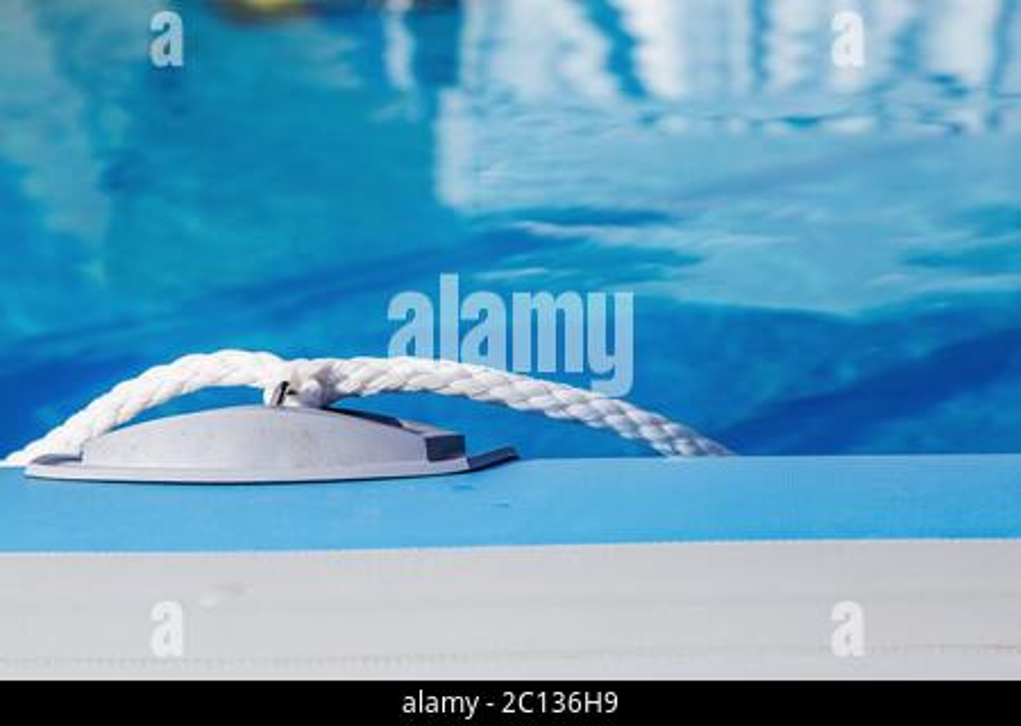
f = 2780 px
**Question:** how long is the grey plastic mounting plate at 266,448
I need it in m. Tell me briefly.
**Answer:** I'd guess 0.195 m.

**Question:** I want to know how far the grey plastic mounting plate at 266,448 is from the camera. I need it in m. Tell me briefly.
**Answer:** Estimated at 1.121 m.

